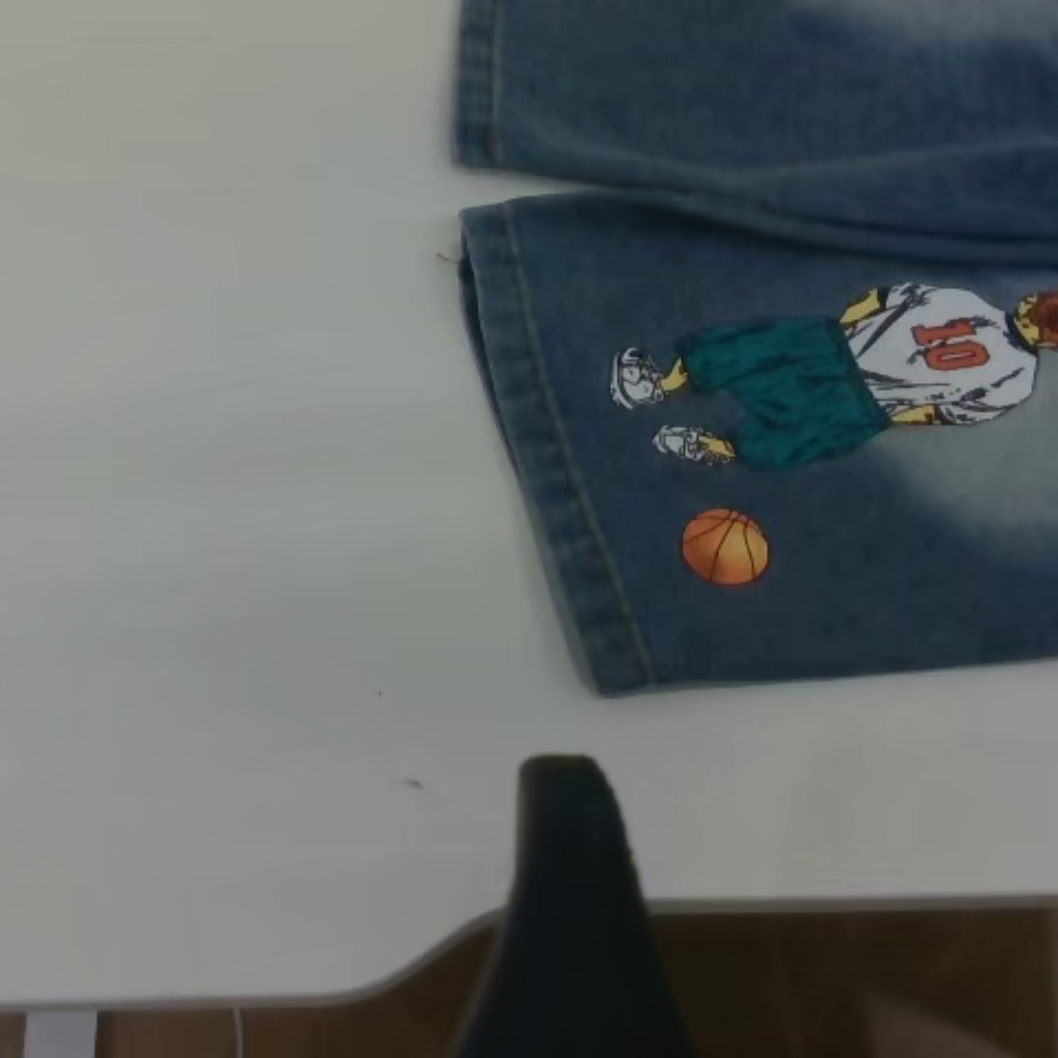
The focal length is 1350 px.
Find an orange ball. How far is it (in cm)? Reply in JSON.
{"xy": [721, 541], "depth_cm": 42.0}
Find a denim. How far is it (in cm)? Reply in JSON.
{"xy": [805, 159], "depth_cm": 48.6}
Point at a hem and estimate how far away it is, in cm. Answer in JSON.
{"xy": [492, 276], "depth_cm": 47.2}
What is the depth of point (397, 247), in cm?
48.9
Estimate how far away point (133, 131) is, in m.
0.520
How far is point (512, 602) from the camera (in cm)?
41.4
